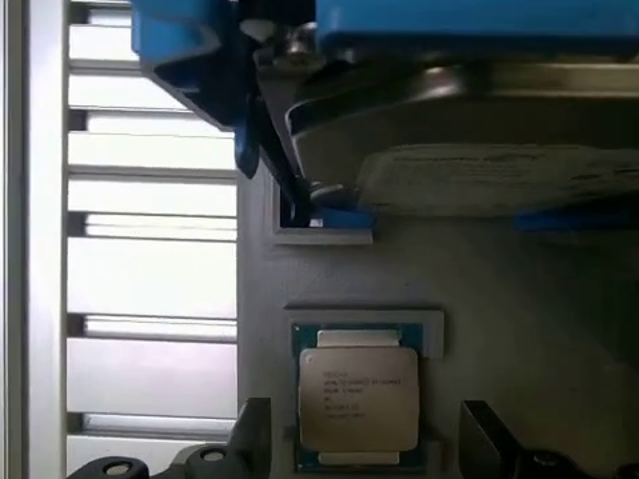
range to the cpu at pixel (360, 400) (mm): 181
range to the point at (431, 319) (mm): 184
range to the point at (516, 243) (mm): 194
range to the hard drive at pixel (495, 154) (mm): 78
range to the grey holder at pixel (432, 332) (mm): 185
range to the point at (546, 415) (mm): 193
